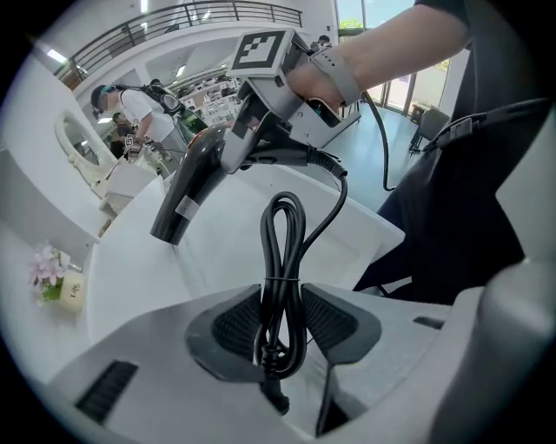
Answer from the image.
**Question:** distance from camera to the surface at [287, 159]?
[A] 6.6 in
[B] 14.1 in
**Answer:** [A]

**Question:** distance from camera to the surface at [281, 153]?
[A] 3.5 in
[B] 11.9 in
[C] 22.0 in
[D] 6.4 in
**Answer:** [D]

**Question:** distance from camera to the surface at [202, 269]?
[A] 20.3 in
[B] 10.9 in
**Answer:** [B]

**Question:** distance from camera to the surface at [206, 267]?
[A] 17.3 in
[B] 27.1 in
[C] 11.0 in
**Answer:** [C]

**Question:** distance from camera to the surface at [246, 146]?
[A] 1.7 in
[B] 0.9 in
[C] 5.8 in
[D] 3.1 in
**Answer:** [C]

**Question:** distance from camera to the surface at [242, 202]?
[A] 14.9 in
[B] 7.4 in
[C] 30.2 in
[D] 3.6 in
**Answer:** [A]

